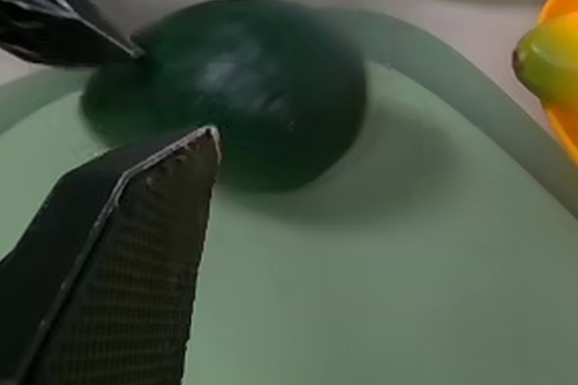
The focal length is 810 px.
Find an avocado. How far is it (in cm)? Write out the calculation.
Position in the image: (243, 90)
Opposite edges: (143, 54), (361, 126)
Size in the image = sqrt((361 - 143)**2 + (126 - 54)**2) = 230 px
Physical size ~ 6.3 cm
Depth = focal length * physical size / size in the image = 810 * 6.3 / 230 = 22.2 cm
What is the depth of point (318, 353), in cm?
19.9
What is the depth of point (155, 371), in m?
0.08
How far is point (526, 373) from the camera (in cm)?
19.6
